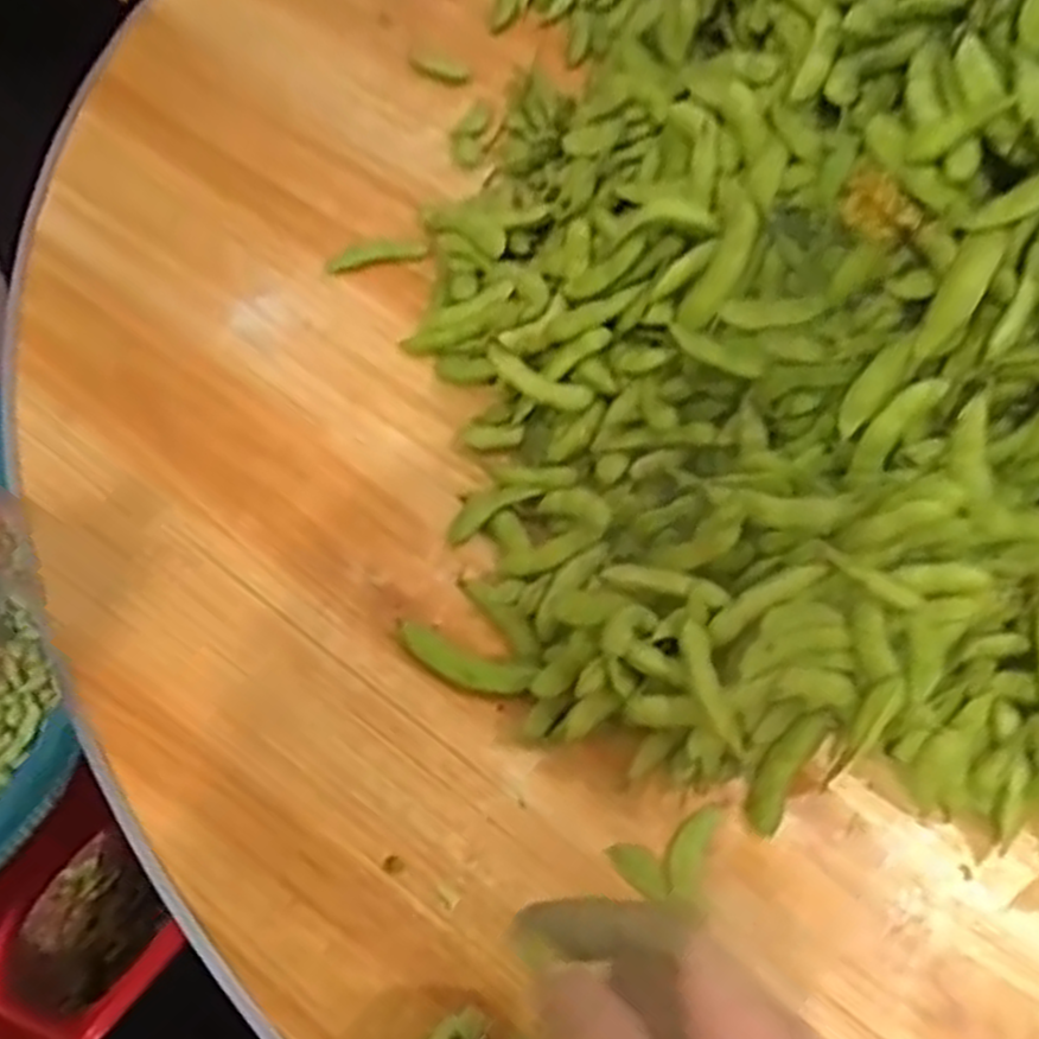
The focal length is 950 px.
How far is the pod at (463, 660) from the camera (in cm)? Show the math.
Endpoints: (397, 637), (529, 689)
True size ≈ 6.1 cm
Apparent size = √((529 − 397)² + (689 − 637)²) = 142 px
Distance = focal length × true size ÷ apparent size = 950 × 6.1 ÷ 142 = 40.8 cm
